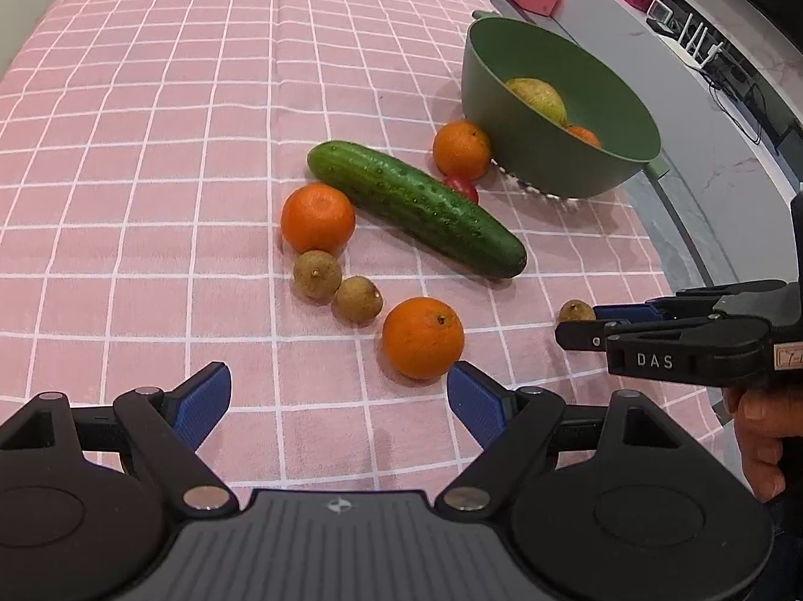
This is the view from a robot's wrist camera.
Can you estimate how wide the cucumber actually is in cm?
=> 4.0 cm.
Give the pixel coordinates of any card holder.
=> I don't see any card holder in this image.
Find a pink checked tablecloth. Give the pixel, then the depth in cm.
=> x=99, y=165, 28.3 cm
